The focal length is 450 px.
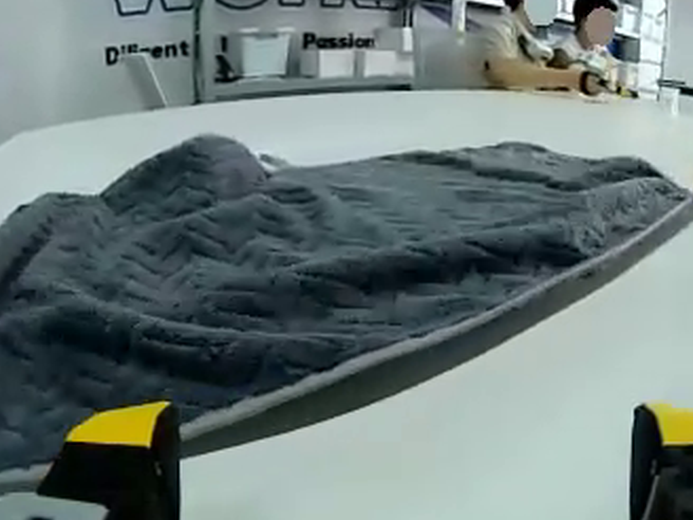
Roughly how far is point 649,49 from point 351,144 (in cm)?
490.4

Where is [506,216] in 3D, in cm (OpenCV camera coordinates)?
(12.4, -3.3, 33.2)

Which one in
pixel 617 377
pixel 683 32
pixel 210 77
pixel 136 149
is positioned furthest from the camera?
pixel 683 32

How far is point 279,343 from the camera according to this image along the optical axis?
7.60 inches

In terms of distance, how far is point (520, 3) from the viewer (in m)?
1.620

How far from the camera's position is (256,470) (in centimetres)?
15.1

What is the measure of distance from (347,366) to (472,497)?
76 mm

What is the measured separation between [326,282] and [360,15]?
3.393 m

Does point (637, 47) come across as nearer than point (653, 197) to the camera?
No

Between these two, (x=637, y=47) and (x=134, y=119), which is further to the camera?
(x=637, y=47)

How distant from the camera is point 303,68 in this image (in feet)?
8.897

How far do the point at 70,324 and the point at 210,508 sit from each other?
0.368 ft

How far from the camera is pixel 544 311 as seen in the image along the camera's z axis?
0.234 m

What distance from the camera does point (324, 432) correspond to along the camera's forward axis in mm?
168

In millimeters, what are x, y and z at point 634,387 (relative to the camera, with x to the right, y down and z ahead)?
(129, 64, 169)

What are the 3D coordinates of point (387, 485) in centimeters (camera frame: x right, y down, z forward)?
(1.1, 8.0, 14.3)

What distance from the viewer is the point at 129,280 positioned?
0.800 ft

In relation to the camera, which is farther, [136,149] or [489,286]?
[136,149]

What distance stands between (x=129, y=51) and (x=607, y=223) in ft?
9.878

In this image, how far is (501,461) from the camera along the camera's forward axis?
0.147 meters

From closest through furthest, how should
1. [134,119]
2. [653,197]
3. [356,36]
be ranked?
[653,197] < [134,119] < [356,36]

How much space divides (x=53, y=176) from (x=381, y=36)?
9.306 feet

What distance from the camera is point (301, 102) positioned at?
1.071 m
